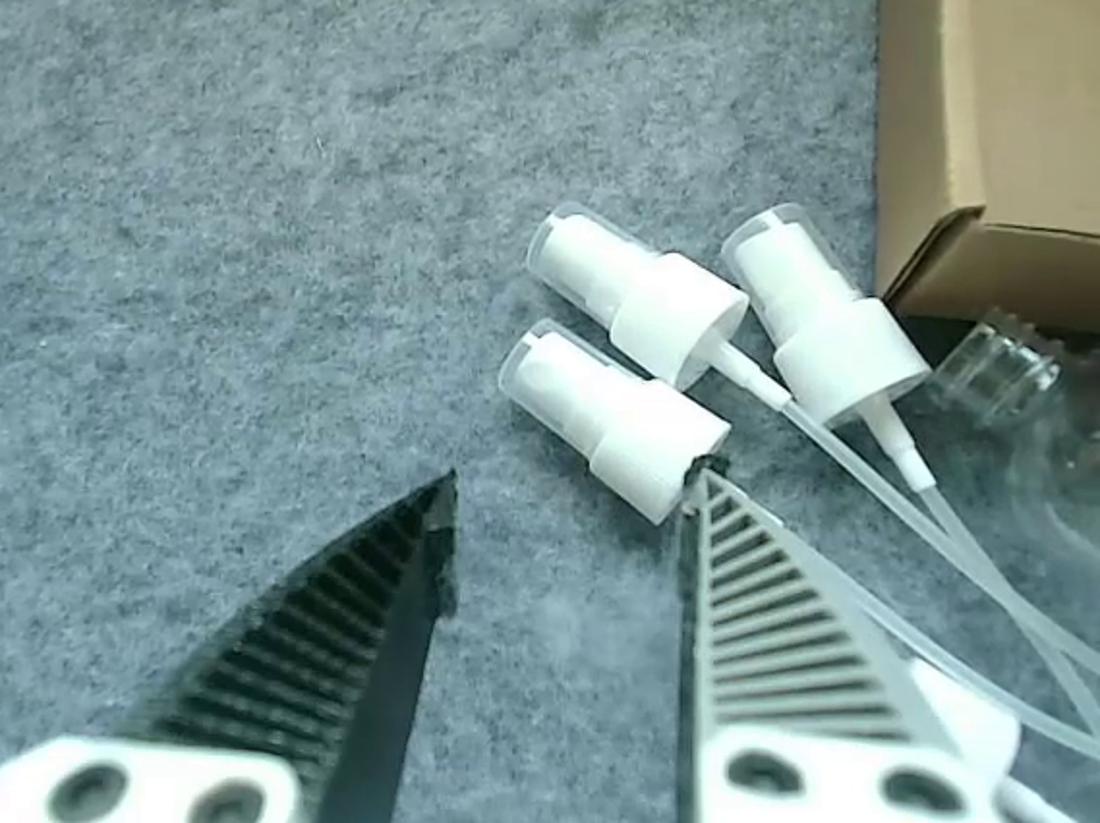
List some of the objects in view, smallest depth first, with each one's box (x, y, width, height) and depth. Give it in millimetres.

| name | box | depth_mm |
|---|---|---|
| clear plastic bottle | [932, 311, 168, 249] | 145 |
| white spray pump | [499, 321, 232, 203] | 155 |

